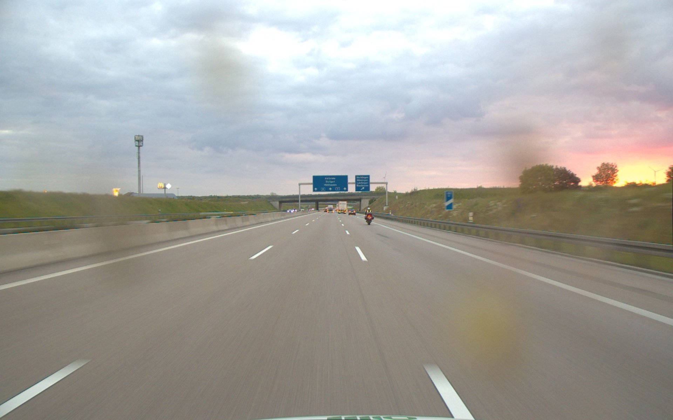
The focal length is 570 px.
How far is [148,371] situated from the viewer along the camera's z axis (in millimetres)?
5305

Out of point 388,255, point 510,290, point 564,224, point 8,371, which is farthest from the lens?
point 564,224

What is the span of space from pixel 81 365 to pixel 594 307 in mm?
7493

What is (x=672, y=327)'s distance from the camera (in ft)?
24.9

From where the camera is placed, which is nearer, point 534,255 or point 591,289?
point 591,289

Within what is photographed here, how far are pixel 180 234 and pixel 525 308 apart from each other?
21332mm

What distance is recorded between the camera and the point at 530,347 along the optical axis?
20.9ft

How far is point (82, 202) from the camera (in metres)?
71.2

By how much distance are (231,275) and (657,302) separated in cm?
851

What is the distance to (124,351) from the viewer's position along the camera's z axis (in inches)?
235

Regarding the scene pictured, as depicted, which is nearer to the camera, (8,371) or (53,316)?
(8,371)

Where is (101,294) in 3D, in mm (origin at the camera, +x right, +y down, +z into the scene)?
(-4161, 1455, 9799)

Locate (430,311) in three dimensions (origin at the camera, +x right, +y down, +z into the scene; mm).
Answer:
(1331, 1503, 8508)

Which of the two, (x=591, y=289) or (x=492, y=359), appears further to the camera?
(x=591, y=289)

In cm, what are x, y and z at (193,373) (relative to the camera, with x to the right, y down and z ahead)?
(-138, 148, 525)

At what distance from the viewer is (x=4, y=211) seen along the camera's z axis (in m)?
52.1

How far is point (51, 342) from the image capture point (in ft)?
20.8

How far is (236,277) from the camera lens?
12389 mm

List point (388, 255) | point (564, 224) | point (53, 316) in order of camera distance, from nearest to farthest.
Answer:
point (53, 316), point (388, 255), point (564, 224)

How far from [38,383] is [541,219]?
31.8m

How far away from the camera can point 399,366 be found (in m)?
5.56

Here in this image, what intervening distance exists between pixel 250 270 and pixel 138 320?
639cm

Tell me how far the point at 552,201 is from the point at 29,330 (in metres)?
32.8
